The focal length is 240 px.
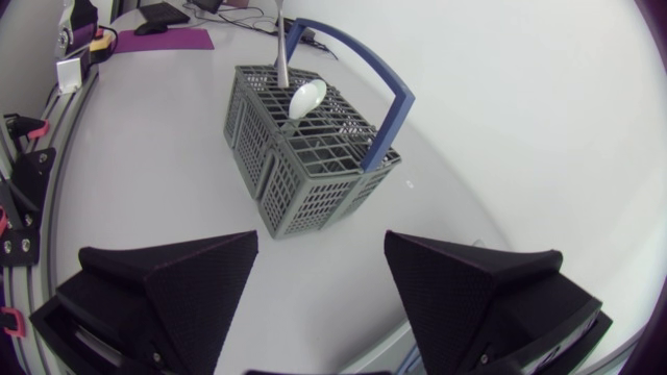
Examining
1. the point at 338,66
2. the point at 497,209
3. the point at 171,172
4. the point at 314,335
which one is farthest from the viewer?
the point at 338,66

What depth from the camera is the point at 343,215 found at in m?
0.33

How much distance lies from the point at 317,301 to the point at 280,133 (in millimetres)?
186

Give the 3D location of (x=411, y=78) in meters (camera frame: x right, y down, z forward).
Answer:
(0.300, -0.335, 0.731)

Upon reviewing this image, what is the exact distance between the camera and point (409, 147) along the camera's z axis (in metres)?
0.62

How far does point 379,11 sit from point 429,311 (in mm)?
1005

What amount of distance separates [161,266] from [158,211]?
0.24 m

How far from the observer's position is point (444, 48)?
23.99 inches

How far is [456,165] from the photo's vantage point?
2.143 feet

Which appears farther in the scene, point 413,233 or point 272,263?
point 413,233

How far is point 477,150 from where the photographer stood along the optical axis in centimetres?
59.4

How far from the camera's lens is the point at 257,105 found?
0.818 ft

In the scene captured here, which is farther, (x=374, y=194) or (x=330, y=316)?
(x=374, y=194)

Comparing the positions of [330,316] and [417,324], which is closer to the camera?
[417,324]

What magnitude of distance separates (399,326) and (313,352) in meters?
0.10

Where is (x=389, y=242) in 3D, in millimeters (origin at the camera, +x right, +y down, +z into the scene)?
(30, 31, 104)

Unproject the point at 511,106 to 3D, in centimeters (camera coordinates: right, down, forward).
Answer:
(52.0, -19.2, 48.7)

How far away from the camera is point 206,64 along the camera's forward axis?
1.654 ft

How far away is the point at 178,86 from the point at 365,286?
19.54 inches

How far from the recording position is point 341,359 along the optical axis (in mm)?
198

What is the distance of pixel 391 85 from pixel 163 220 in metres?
0.28

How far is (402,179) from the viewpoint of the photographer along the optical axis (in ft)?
1.60

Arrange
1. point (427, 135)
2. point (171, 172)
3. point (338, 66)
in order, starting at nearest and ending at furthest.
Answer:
point (171, 172) → point (427, 135) → point (338, 66)
